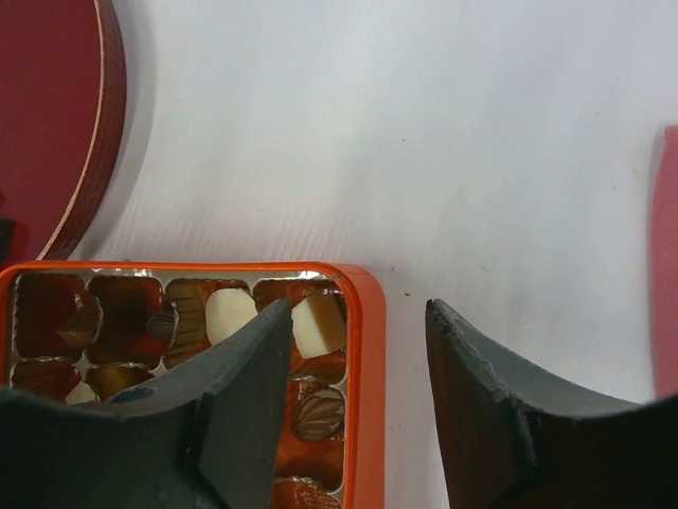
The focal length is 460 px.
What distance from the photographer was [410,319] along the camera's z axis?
225mm

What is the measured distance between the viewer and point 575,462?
5.0cm

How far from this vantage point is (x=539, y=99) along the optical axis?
213mm

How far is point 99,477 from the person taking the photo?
4.7cm

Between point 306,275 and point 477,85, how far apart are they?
0.127m

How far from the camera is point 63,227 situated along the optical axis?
256mm

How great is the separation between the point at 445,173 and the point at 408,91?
4.7cm

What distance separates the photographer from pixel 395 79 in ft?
0.767

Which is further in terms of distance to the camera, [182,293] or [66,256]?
[66,256]

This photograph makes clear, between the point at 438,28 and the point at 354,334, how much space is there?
160 millimetres

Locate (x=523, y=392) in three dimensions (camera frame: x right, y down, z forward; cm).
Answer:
(3.0, 2.2, 7.3)

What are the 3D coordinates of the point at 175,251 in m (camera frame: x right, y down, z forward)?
(-0.092, -0.002, 0.265)

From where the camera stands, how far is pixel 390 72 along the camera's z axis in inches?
9.24

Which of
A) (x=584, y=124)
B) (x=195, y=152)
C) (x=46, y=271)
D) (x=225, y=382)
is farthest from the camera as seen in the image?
(x=195, y=152)

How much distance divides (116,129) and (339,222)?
14.4 centimetres

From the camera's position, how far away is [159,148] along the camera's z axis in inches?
10.67

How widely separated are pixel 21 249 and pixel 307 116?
0.647ft

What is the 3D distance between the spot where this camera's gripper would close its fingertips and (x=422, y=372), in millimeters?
91

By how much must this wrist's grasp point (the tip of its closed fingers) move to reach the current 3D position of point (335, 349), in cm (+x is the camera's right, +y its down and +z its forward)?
(-0.8, 2.6, 6.2)

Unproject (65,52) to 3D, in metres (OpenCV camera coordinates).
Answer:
(-0.167, -0.124, 0.288)

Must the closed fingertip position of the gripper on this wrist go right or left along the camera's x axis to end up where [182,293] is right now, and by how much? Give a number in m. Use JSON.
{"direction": "left", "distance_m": 0.079}

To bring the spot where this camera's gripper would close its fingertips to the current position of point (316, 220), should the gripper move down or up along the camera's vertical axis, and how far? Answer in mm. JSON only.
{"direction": "up", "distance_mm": 35}

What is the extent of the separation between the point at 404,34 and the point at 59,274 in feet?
0.686

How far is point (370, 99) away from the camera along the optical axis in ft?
0.777

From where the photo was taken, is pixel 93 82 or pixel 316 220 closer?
pixel 316 220

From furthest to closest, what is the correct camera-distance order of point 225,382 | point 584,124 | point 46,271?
point 46,271 → point 584,124 → point 225,382
